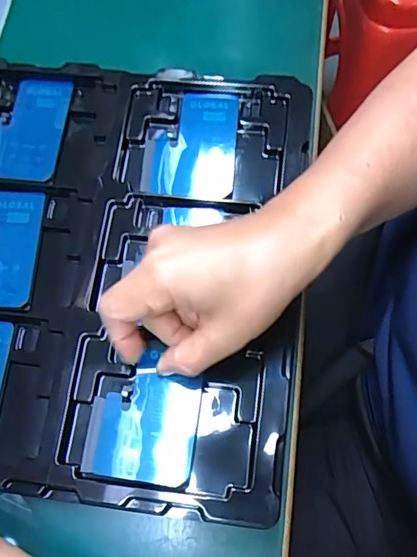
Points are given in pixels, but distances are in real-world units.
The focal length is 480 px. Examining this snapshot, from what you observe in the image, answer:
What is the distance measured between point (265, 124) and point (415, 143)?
0.11 m

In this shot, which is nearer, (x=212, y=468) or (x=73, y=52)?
(x=212, y=468)

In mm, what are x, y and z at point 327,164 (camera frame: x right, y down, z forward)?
(70, -64, 308)

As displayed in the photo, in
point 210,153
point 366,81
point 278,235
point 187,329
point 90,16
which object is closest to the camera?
point 278,235

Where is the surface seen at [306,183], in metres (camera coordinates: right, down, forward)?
(0.055, -0.051, 0.292)

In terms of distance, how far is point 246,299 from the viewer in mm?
254

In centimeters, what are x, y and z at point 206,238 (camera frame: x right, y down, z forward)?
(-0.2, -1.9, 26.3)

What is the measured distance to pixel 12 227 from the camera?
0.35m

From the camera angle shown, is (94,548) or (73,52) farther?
(73,52)

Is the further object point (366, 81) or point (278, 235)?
point (366, 81)

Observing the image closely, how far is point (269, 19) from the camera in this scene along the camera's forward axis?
1.718ft

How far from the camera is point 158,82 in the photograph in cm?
39.6

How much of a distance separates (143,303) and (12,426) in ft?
0.42

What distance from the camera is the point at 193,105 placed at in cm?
39.3

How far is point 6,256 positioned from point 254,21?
0.35m

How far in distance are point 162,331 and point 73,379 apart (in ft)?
0.22

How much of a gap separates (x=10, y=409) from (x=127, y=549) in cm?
12.0

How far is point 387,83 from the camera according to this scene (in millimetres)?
346

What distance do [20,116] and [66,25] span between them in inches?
6.74

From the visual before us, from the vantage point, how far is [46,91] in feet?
1.30

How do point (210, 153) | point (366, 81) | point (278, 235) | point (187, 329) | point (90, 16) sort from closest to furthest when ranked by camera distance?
point (278, 235)
point (187, 329)
point (210, 153)
point (90, 16)
point (366, 81)

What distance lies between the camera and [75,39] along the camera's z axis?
517 mm

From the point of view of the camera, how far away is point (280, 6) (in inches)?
20.73
